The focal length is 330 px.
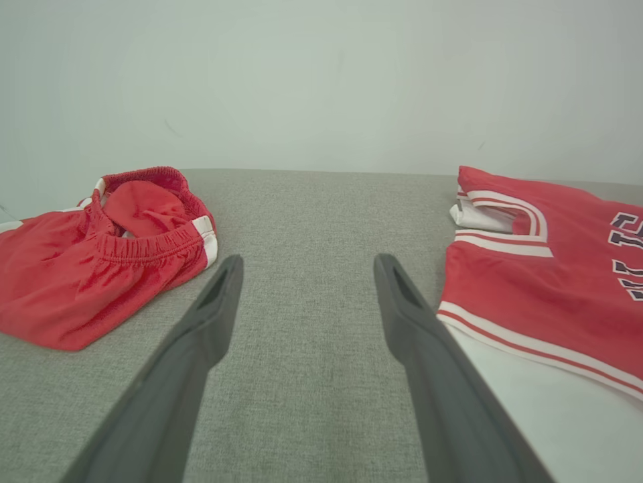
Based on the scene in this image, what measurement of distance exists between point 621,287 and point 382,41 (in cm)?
47.4

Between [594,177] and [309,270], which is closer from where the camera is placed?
[309,270]

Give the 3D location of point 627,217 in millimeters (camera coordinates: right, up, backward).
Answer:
(284, 22, -303)

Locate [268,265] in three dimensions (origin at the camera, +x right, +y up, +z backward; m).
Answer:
(-0.045, -0.020, -0.268)

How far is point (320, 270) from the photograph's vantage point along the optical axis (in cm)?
26.3

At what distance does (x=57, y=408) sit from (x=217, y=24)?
1.868 feet

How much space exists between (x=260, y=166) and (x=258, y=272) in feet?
1.364

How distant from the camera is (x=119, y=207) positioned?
0.932ft

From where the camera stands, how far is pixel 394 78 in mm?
557

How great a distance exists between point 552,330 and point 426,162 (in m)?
0.468

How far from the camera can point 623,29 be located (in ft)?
1.688

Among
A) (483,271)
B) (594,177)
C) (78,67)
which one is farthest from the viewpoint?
(594,177)

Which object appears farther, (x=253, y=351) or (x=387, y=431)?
(x=253, y=351)

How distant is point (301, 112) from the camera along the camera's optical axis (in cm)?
58.6

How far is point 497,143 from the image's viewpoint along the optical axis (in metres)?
0.611

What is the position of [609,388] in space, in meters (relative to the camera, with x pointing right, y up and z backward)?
(0.163, -0.083, -0.179)

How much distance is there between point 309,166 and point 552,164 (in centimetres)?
46.1

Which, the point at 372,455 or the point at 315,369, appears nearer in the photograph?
the point at 372,455

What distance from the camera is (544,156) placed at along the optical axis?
620mm

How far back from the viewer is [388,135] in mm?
604

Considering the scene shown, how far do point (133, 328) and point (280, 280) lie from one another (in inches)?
4.36

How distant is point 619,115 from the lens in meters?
0.579

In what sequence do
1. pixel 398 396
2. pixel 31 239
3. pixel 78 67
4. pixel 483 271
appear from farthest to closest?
pixel 78 67 > pixel 31 239 > pixel 483 271 > pixel 398 396
